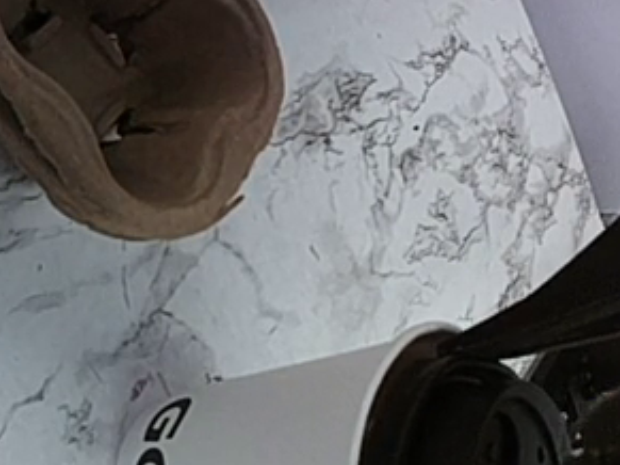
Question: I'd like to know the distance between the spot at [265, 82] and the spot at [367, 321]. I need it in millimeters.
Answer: about 147 mm

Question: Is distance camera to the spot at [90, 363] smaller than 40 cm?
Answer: yes

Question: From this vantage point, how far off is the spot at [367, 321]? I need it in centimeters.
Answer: about 34.2 cm

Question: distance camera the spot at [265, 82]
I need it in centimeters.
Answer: about 23.5 cm

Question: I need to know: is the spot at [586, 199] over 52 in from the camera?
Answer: no

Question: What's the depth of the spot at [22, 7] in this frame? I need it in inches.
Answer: about 8.0 in

